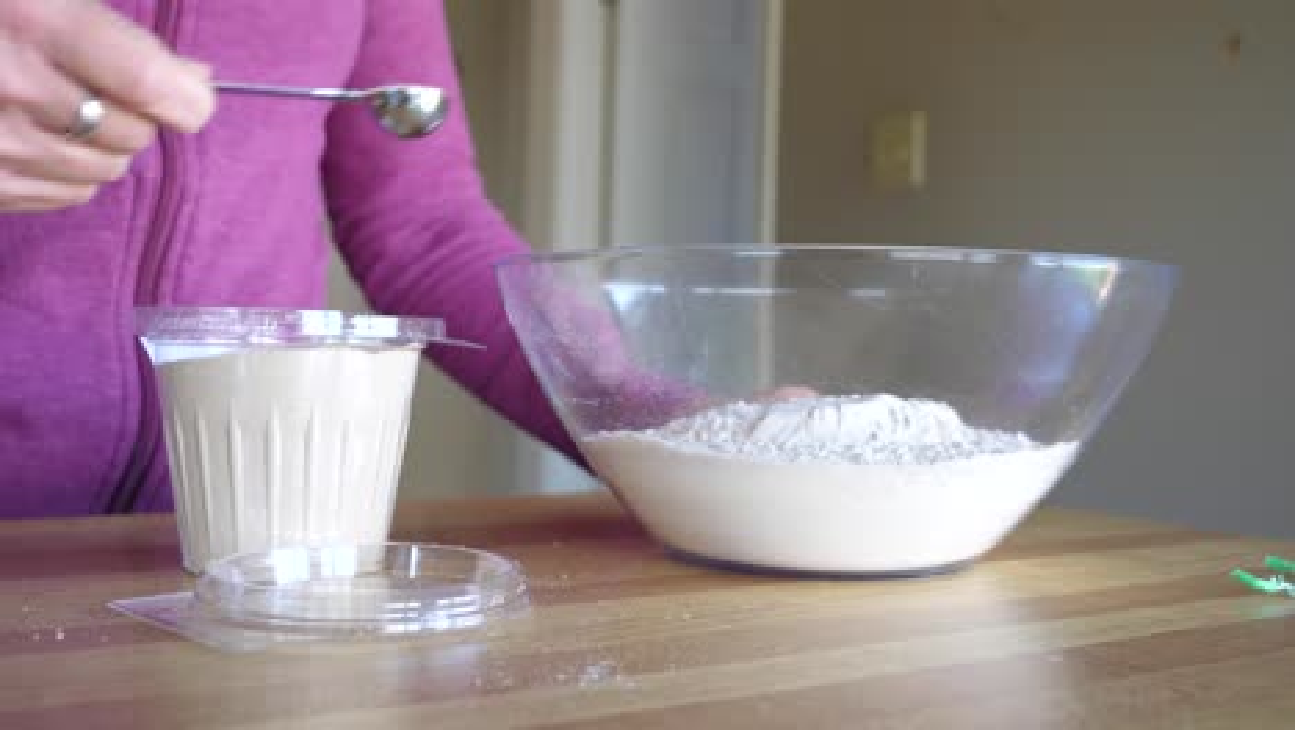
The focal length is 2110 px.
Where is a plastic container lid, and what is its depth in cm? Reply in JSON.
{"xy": [286, 327], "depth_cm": 71.9}
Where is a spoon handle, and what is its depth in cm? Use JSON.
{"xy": [289, 92], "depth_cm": 73.0}
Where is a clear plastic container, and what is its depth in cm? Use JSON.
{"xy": [283, 421], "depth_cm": 71.9}
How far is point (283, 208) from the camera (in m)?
0.968
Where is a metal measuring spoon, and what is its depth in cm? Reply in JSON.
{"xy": [380, 103], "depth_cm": 83.6}
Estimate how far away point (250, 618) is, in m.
0.635
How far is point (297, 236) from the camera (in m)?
0.987
